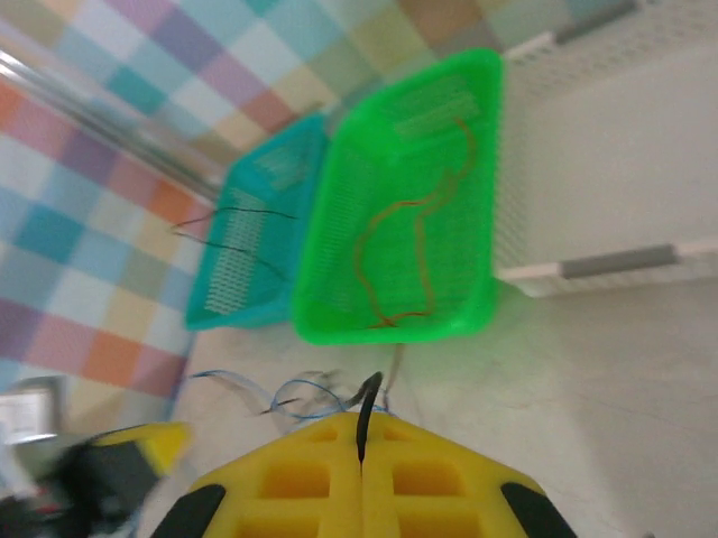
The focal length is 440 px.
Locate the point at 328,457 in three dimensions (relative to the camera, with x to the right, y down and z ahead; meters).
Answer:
(-0.004, 0.031, 0.072)

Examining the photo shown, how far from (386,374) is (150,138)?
0.714 metres

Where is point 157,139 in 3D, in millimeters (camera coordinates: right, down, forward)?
(-407, -272, 909)

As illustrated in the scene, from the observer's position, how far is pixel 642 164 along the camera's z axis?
436 millimetres

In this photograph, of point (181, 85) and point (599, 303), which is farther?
point (181, 85)

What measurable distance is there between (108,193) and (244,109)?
1.058 ft

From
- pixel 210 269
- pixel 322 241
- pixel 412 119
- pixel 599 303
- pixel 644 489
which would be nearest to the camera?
pixel 644 489

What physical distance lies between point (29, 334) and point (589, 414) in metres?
0.811

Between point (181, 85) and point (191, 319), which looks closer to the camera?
point (191, 319)

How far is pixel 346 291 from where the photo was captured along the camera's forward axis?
60.5cm

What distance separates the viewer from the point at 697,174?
0.400 meters

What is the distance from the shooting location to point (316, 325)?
54.0cm

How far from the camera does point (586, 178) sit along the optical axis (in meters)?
0.470

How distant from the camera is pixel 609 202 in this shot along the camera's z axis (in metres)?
0.442

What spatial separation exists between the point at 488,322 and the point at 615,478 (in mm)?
177

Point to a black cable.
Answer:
[365,405]

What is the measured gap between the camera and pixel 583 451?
37.0cm

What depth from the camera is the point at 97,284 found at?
0.811m
